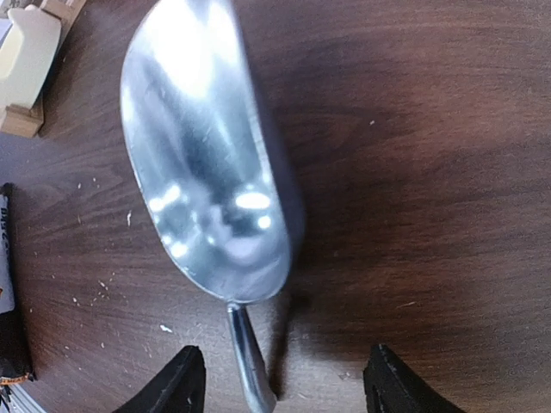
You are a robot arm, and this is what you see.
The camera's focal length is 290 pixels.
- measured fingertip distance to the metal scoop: 73 millimeters
